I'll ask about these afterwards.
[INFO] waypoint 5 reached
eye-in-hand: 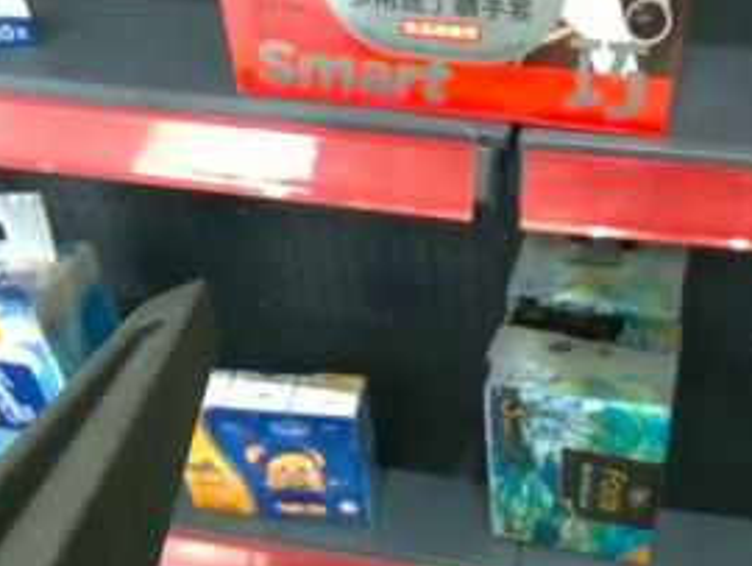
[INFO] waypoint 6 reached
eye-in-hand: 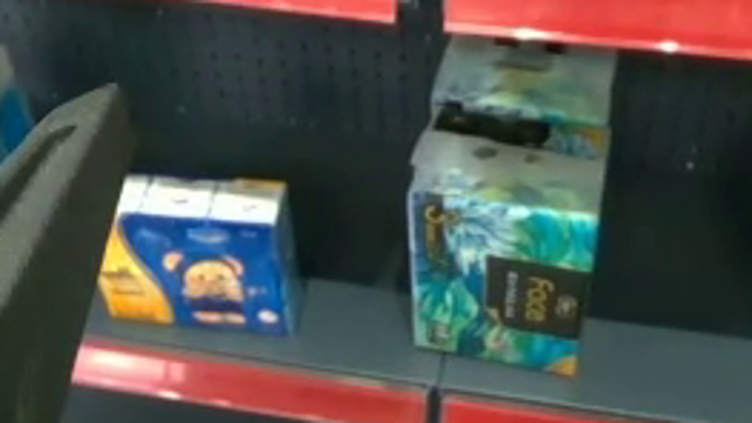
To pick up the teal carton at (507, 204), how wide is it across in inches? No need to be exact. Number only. 5
